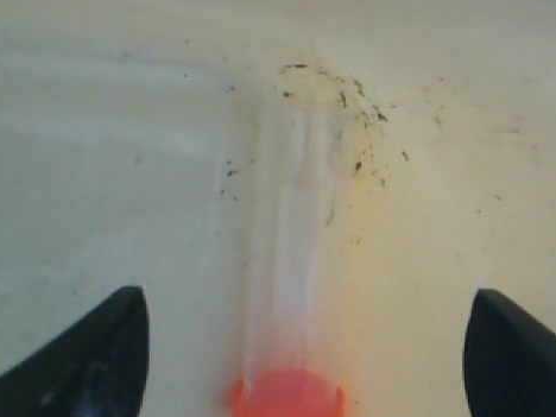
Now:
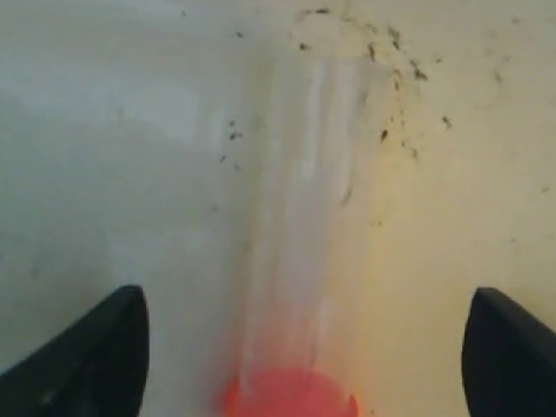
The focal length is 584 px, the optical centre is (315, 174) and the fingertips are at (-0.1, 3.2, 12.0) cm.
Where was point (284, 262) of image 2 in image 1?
[278, 277]
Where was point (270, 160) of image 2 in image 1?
[262, 192]
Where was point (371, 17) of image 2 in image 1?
[339, 71]
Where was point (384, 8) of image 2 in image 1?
[348, 65]
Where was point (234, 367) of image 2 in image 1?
[238, 370]
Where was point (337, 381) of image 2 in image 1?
[327, 378]
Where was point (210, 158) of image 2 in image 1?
[212, 191]
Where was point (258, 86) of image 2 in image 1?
[250, 129]
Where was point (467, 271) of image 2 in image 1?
[429, 280]
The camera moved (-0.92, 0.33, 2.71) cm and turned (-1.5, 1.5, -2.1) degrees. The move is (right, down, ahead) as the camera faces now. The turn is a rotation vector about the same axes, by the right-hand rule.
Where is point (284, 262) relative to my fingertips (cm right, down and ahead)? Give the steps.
In image 1: (278, 277)
Lens distortion: small
Without the rotation = (278, 277) rotated by (1.5, -1.5, 2.1) degrees = (259, 260)
Shift in x = 259 − 284 = -25 px
Pixels from centre = 259 − 315 = -56 px
Depth = (focal length × move right − pixels from centre × move ahead) / shift = (584 × (-0.92) − (-56) × 2.71) / (-25) = (-537.28 − (-151.76)) / (-25) = -385.52 / (-25) = 15.4 cm
Right of the camera = (x − centre x) × depth / focal length = (284 − 315) × 15.4 / 584 = -0.8 cm
Down from the camera = (y − centre y) × depth / focal length = (262 − 174) × 15.4 / 584 = 2.3 cm
Offset = (right, down, depth) − fingertips = (-0.8, 2.3, 15.4) − (-0.1, 3.2, 12.0) = (-0.7, -0.9, 3.4) cm
Between the fingers? no
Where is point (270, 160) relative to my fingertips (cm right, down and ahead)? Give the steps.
In image 1: (262, 192)
Lens distortion: small
Without the rotation = (262, 192) rotated by (1.5, -1.5, 2.1) degrees = (246, 174)
Shift in x = 246 − 270 = -24 px
Pixels from centre = 246 − 315 = -69 px
Depth = (focal length × move right − pixels from centre × move ahead) / shift = (584 × (-0.92) − (-69) × 2.71) / (-24) = (-537.28 − (-186.99)) / (-24) = -350.29 / (-24) = 14.6 cm
Right of the camera = (x − centre x) × depth / focal length = (270 − 315) × 14.6 / 584 = -1.1 cm
Down from the camera = (y − centre y) × depth / focal length = (160 − 174) × 14.6 / 584 = -0.4 cm
Offset = (right, down, depth) − fingertips = (-1.1, -0.4, 14.6) − (-0.1, 3.2, 12.0) = (-1.0, -3.6, 2.6) cm
Between the fingers? no
